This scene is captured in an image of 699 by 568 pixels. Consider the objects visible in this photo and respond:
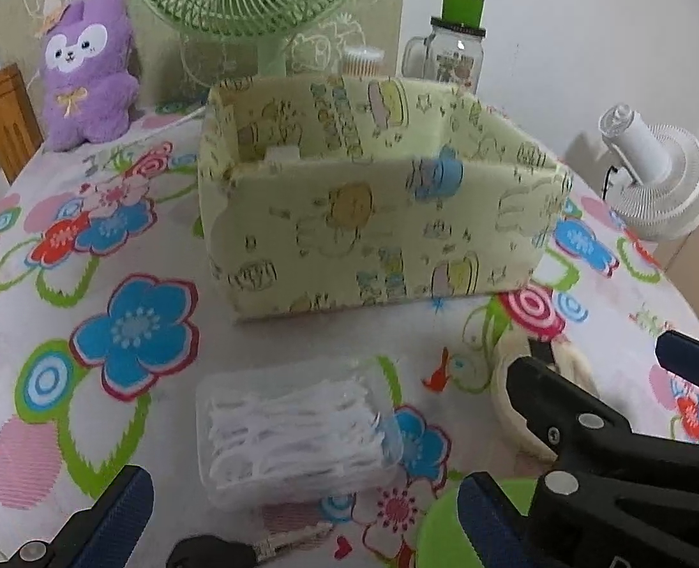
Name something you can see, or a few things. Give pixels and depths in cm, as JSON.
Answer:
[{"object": "floss box", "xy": [292, 434], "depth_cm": 15.8}, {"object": "key", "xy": [228, 562], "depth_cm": 12.3}]

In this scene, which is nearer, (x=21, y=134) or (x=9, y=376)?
(x=9, y=376)

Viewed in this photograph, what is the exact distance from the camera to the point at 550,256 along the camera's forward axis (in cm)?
29.8

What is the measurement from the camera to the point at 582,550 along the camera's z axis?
0.161 ft

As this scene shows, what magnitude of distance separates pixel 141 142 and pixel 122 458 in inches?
14.75

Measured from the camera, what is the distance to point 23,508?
12.0 centimetres

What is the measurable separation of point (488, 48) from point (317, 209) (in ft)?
2.02

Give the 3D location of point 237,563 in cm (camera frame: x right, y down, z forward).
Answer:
(-4.4, 11.2, 12.4)

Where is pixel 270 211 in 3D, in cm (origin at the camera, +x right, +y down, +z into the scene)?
(-3.2, -3.1, 16.2)

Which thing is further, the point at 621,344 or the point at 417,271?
the point at 621,344

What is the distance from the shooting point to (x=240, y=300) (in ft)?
0.65

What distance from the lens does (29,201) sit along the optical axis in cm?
31.2

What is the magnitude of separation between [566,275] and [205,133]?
0.27 metres

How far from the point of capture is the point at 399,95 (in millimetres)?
285

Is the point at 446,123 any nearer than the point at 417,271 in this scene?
No

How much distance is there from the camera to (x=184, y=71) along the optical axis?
0.47 metres

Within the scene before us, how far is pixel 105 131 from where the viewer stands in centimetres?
39.4

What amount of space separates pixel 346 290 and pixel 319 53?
1.550ft
